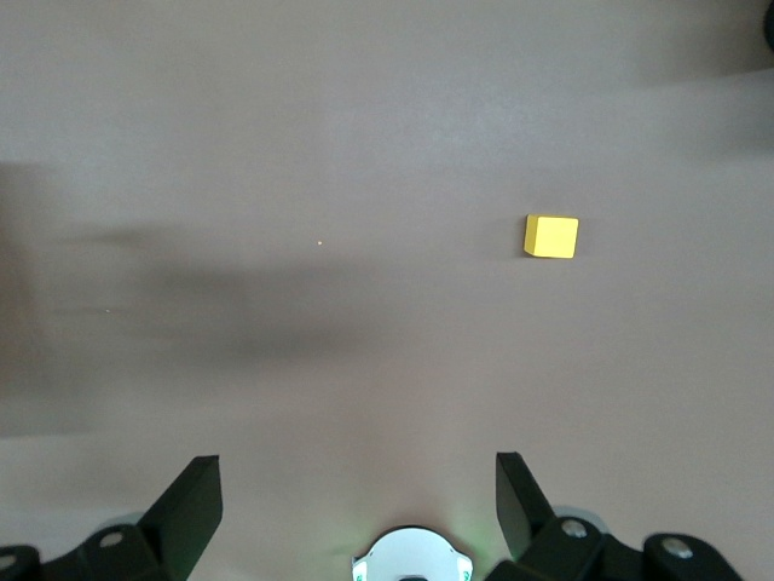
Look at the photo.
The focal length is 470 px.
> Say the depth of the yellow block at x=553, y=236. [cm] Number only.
57.3
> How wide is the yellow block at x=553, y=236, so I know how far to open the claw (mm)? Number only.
62
